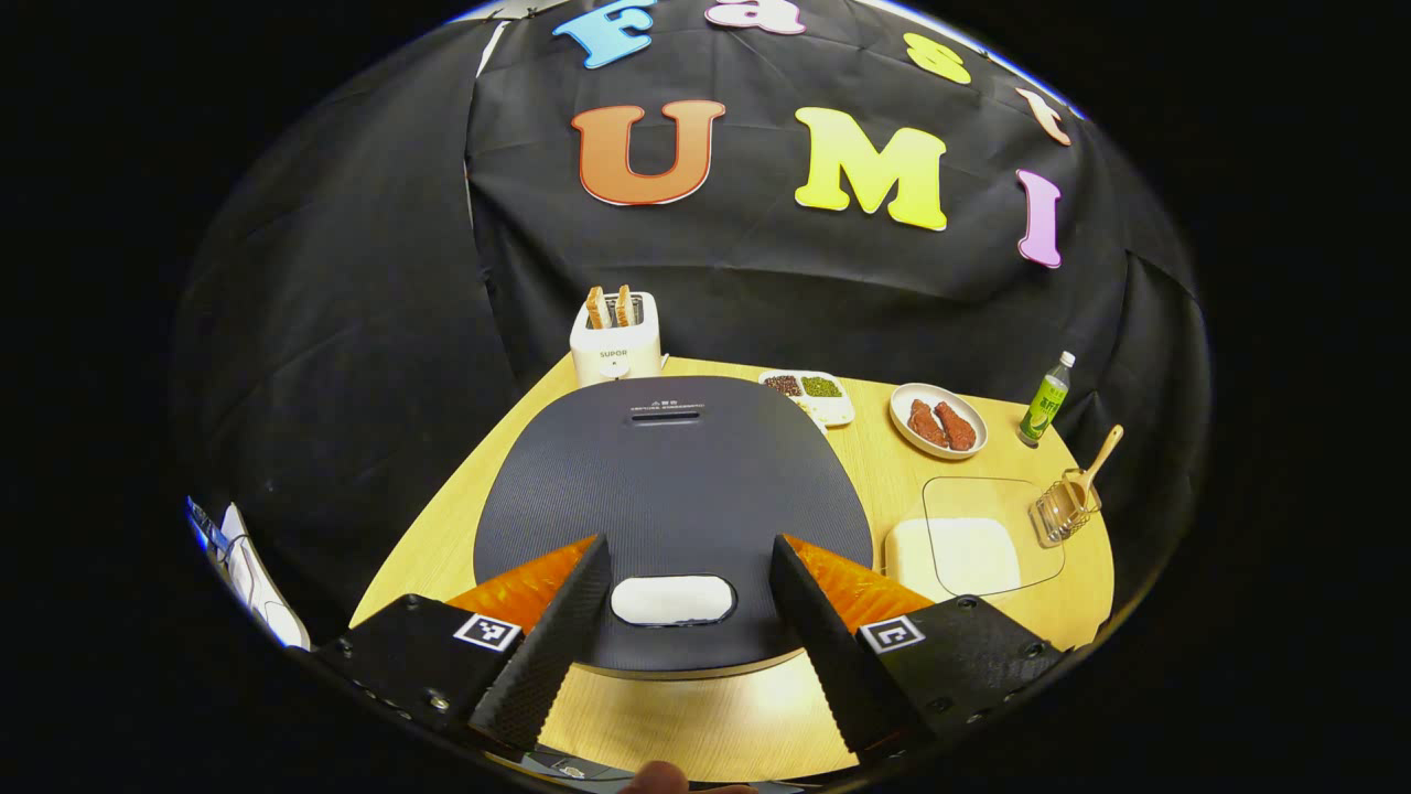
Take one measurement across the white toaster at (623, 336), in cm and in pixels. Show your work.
Physical span ≈ 11.1 cm
Opposite edges: (570, 345), (658, 331)
Span in pixels = sqrt((658 - 570)^2 + (345 - 331)^2) = 89 px
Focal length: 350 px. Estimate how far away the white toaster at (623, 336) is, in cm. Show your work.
Depth = focal length * physical span / span in pixels = 350 * 11.1 / 89 = 43.7 cm
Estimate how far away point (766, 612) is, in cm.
11.9
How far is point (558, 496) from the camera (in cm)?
16.8
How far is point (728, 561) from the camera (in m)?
0.141
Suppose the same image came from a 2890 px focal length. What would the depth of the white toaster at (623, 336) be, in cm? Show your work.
Depth = focal length * physical span / span in pixels = 2890 * 11.1 / 89 = 360.4 cm
